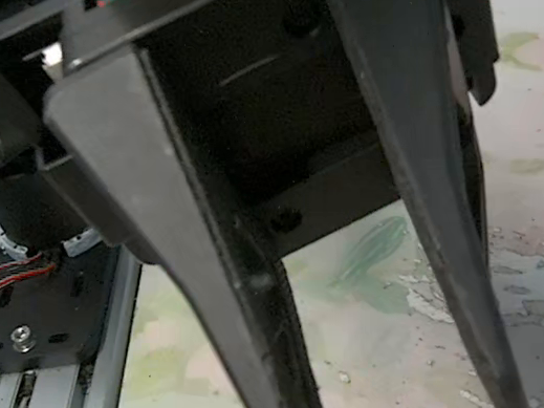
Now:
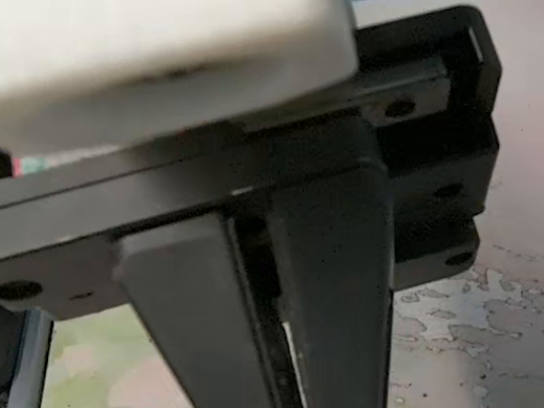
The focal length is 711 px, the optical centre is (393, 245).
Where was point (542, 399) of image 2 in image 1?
out of view
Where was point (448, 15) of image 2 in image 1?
moved
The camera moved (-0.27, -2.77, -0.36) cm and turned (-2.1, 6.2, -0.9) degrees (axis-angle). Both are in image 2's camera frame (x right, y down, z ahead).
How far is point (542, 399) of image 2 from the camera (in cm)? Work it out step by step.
Match in image 1: out of view, so can't triangulate
Estimated depth ≈ 37.0 cm
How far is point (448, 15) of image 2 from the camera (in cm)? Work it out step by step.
Match in image 1: it moved, so can't triangulate
Estimated depth ≈ 13.0 cm
